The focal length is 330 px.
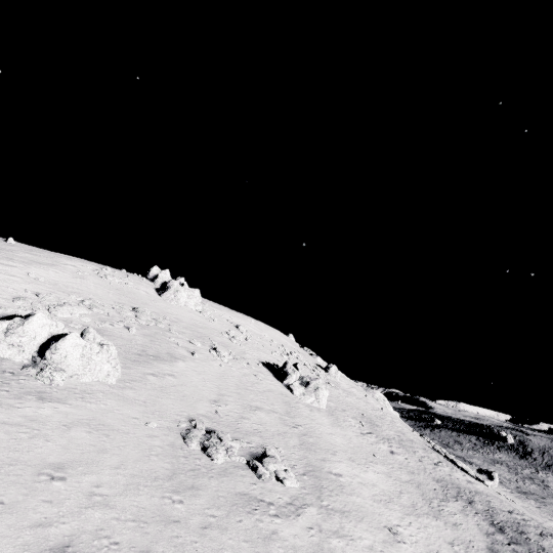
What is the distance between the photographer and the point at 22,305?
24.4 metres

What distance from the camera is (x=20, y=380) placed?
1587 cm

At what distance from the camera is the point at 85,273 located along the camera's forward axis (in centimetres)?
3880

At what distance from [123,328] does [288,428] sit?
16.7 m

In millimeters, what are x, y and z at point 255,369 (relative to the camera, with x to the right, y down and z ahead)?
(-2368, 10629, 36507)

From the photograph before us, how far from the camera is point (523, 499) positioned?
48.1 metres

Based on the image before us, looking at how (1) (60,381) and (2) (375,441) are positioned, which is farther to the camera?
(2) (375,441)

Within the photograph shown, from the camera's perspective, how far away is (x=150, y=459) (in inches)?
569

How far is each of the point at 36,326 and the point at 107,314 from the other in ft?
39.8

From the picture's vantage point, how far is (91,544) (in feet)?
30.8

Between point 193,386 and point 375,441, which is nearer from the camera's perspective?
point 193,386

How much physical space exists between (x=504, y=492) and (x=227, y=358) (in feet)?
157

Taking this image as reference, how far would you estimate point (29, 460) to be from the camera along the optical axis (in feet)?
37.6

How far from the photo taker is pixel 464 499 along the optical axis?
85.5 ft

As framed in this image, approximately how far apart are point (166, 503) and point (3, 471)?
554 centimetres

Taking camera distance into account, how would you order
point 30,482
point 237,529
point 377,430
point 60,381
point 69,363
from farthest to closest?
1. point 377,430
2. point 69,363
3. point 60,381
4. point 237,529
5. point 30,482

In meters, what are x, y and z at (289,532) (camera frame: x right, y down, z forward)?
(0.55, 11.11, 13.80)

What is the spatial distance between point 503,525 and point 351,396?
30153 mm

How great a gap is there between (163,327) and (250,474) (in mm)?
20706

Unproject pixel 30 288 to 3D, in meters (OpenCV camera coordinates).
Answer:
(-21.25, 1.19, 28.30)

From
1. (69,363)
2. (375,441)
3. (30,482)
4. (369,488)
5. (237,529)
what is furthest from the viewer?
(375,441)

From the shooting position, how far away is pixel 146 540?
10337 millimetres

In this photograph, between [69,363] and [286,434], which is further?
[286,434]
